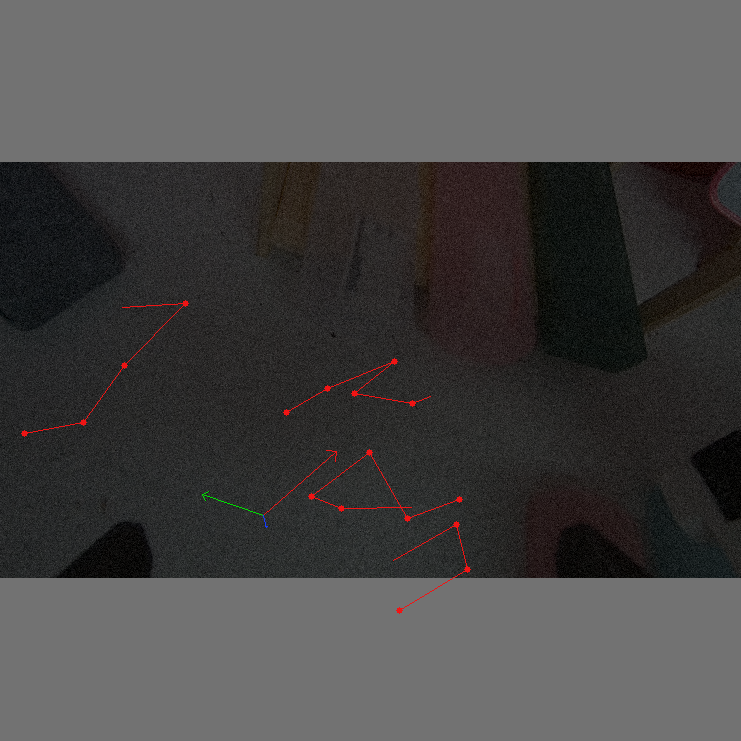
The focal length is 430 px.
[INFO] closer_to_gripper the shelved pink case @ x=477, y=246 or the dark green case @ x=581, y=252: shelved pink case
